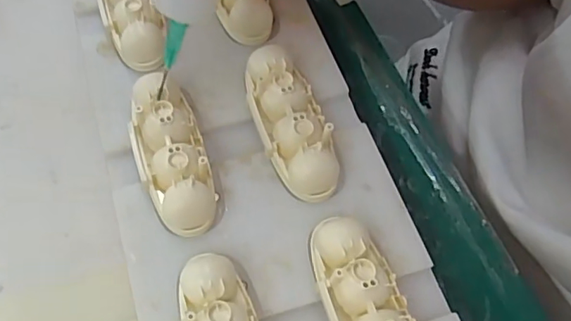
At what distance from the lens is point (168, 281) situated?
17.0cm

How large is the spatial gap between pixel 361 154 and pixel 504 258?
0.067 meters

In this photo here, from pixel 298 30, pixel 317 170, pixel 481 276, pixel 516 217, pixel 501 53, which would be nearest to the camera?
pixel 317 170

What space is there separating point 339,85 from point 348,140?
2.6 centimetres

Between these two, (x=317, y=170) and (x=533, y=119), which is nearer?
(x=317, y=170)

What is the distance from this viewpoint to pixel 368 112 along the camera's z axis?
0.762ft

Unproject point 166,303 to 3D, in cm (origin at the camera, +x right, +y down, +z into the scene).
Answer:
(-3.9, 4.7, 16.6)

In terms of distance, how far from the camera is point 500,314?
0.196m

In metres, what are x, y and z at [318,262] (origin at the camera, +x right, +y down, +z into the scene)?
(0.010, 0.034, 0.173)

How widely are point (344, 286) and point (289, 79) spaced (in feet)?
0.255

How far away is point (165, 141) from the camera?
182mm

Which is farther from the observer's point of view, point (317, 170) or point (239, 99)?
point (239, 99)

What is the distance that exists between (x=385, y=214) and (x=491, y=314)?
53 mm

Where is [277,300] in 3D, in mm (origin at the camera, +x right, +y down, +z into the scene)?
(-3, 47, 172)

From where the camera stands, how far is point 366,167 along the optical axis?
0.197 meters

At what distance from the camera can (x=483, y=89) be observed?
31.8 centimetres

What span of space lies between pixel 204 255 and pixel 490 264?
0.359 ft

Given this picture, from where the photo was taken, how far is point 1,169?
0.204 metres

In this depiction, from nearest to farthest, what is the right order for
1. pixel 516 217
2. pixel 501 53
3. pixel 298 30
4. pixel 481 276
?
pixel 481 276 → pixel 298 30 → pixel 516 217 → pixel 501 53

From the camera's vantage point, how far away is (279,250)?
181mm

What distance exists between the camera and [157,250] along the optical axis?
0.174 metres

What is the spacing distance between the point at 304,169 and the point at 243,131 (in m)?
0.034

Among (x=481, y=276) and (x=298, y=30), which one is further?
(x=298, y=30)
